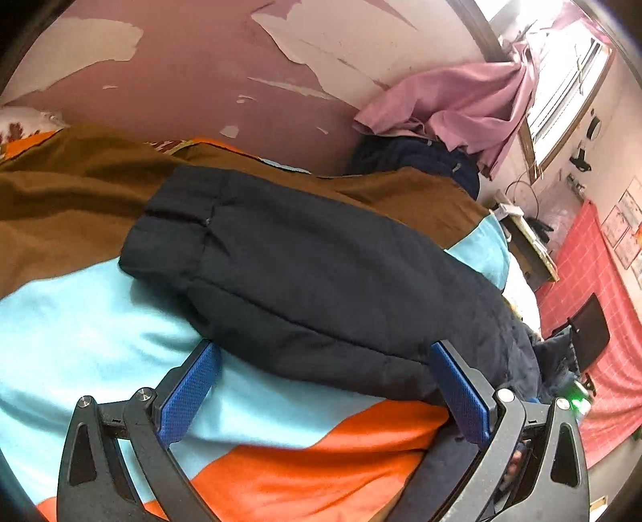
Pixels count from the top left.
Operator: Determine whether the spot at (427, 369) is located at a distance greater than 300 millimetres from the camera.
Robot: Nope.
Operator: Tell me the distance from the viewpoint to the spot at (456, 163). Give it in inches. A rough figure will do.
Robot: Depth: 16 inches.
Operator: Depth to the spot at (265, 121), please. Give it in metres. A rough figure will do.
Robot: Looks like 0.34 metres.
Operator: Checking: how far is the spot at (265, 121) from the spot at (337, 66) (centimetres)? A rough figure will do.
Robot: Around 15 centimetres, point to point.
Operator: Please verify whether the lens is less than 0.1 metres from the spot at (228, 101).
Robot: Nope.
